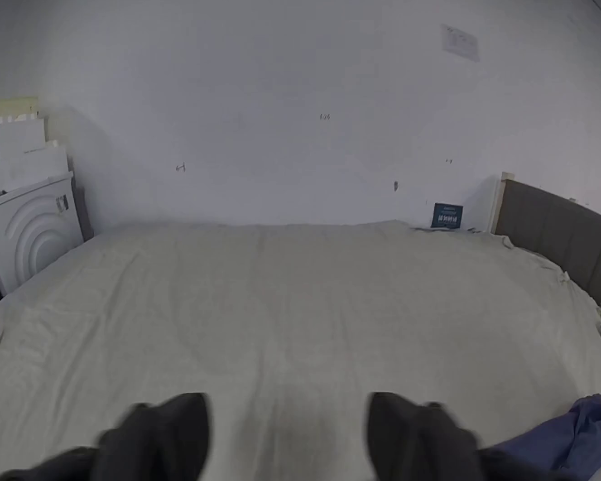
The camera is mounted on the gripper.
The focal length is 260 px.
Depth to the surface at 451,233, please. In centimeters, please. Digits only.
105.1

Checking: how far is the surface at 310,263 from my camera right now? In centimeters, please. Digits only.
71.1

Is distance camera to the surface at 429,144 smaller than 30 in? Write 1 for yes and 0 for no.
0

